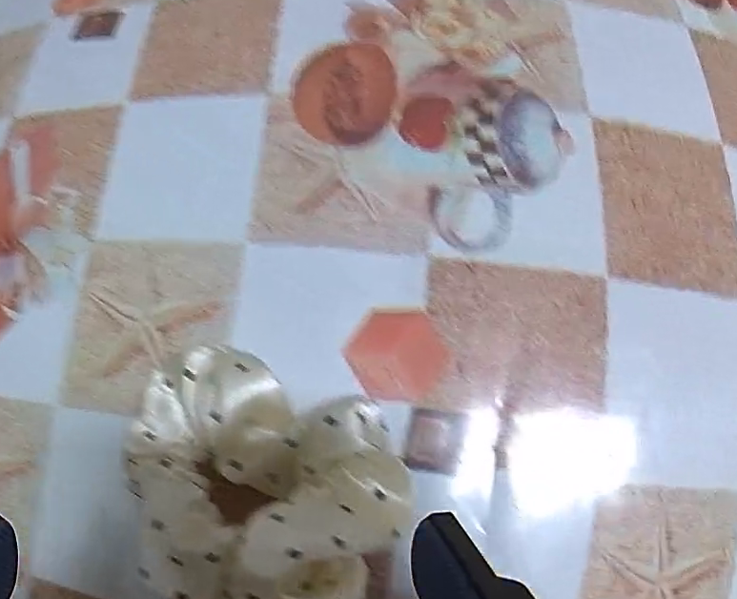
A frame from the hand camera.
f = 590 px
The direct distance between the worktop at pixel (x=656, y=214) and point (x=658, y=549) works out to 117 millimetres.
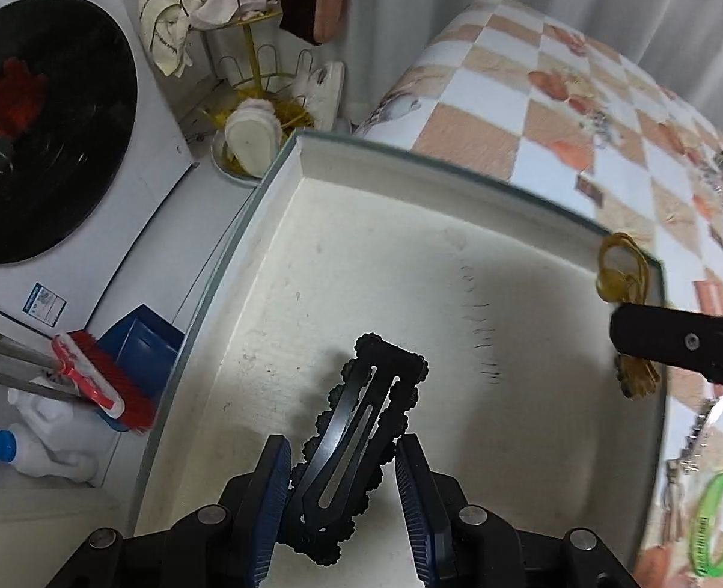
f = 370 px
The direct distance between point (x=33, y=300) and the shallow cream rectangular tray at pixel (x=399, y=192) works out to 763 millimetres.
